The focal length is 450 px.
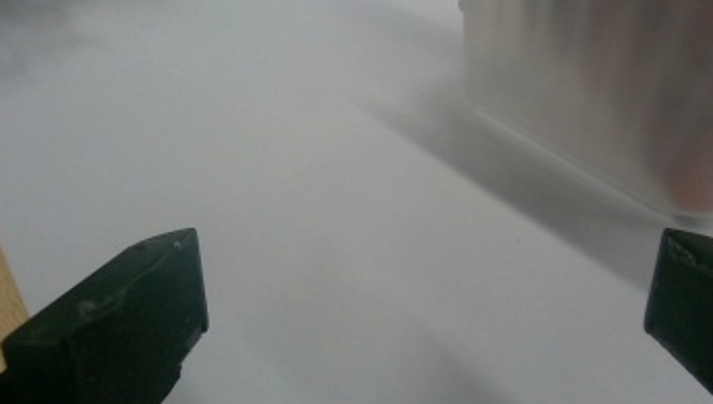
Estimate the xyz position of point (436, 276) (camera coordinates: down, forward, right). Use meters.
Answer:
(0.029, 0.173, 0.031)

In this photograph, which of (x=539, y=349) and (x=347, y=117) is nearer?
(x=539, y=349)

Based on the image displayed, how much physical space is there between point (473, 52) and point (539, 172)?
0.062 meters

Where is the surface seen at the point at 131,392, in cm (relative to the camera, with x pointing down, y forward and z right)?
(2.8, 6.6, -3.3)

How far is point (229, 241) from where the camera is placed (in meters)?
0.196

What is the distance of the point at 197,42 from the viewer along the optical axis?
0.300 m

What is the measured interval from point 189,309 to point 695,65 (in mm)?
149

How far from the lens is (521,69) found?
185mm

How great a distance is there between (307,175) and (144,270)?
0.480ft

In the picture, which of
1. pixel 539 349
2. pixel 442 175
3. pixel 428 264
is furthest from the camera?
pixel 442 175

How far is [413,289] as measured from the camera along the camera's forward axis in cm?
17.1

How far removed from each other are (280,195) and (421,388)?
0.346 ft

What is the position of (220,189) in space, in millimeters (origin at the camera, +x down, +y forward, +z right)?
(-6, 216, -63)

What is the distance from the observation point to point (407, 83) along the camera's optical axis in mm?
248

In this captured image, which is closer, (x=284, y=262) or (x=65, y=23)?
(x=284, y=262)

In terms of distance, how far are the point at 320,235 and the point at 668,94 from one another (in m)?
0.136

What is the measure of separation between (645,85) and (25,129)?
0.303m

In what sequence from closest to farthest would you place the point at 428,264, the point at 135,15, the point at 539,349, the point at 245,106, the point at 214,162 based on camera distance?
1. the point at 539,349
2. the point at 428,264
3. the point at 214,162
4. the point at 245,106
5. the point at 135,15

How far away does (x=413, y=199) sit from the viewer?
0.648 ft

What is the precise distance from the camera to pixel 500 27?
179mm

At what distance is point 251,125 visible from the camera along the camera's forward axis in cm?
24.3

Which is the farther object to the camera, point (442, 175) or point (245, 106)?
point (245, 106)

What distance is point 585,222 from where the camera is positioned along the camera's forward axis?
0.179 metres
